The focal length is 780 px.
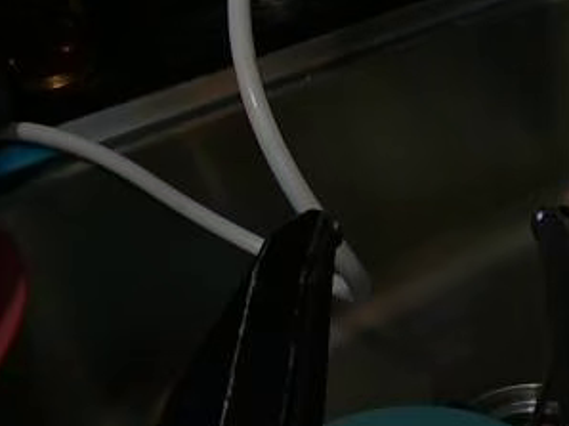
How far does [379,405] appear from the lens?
1.616 ft

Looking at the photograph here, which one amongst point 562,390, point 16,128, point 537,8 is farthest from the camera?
point 537,8

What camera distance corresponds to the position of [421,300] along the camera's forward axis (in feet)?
1.783

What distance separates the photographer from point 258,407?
0.240ft

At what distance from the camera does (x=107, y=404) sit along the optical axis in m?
0.466

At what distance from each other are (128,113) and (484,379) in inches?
10.73

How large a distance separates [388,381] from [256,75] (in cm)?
24.7

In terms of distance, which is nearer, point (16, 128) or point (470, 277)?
point (16, 128)

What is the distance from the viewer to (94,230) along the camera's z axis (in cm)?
44.6

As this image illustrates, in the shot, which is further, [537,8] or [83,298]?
[537,8]

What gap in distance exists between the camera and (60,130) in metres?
0.433

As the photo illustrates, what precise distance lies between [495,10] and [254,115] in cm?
26.3

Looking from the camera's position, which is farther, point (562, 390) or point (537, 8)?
point (537, 8)

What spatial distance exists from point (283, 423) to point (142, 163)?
39.3cm

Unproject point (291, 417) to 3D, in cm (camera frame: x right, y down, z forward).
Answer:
(0.1, 1.8, 7.2)

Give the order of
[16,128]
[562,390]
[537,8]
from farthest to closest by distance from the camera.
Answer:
[537,8] → [16,128] → [562,390]

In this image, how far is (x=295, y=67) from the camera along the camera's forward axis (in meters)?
0.484

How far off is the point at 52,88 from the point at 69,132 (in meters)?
0.033

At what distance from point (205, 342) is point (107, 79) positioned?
0.402 m

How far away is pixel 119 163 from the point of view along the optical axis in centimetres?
43.6

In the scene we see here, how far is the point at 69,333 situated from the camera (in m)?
0.439

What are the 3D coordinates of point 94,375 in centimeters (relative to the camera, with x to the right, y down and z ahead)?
(-10.4, 8.9, 45.5)

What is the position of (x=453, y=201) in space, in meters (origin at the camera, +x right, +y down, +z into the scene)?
(0.121, -0.008, 0.547)
